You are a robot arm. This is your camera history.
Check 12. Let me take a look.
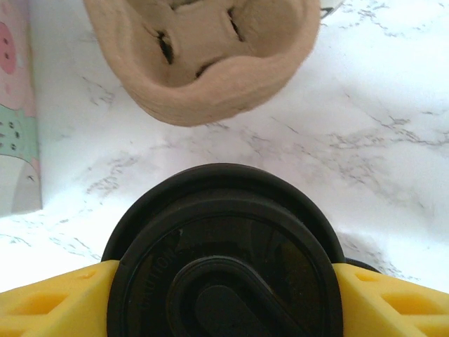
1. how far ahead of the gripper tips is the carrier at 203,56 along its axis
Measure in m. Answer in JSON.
{"value_m": 0.113}
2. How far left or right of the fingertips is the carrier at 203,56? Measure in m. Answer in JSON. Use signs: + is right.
{"right_m": -0.014}
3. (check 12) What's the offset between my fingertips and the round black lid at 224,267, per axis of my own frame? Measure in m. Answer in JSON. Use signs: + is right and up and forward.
{"right_m": 0.000, "up_m": 0.012, "forward_m": -0.008}
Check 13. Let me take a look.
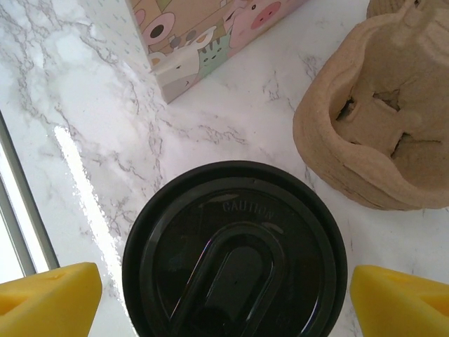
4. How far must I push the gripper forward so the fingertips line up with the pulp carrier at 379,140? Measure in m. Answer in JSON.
{"value_m": 0.117}
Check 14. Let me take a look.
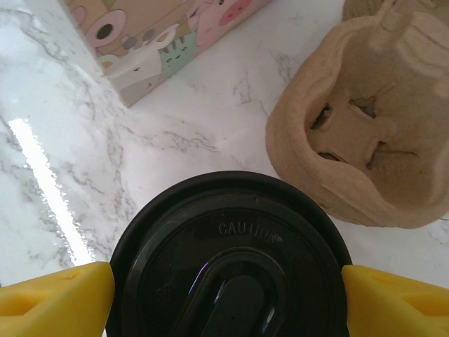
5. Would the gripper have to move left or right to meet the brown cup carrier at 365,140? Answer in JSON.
{"value": "right"}
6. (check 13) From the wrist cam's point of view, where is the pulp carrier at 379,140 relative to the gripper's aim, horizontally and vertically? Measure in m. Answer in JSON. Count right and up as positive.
{"right_m": 0.108, "up_m": 0.006}
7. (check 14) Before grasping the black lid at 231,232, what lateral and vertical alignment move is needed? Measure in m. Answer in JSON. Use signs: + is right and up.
{"right_m": 0.002, "up_m": 0.014}
